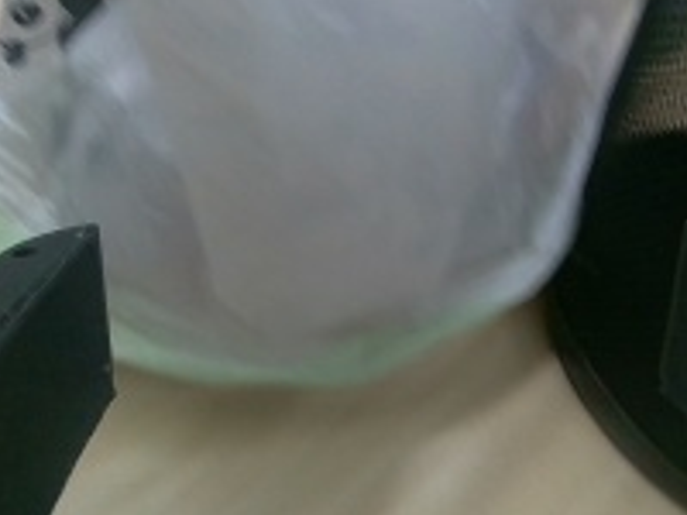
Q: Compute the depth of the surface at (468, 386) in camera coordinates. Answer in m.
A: 0.263 metres
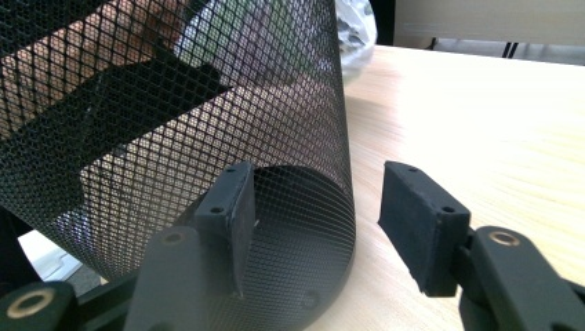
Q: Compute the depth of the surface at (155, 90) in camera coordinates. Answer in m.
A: 0.127 metres
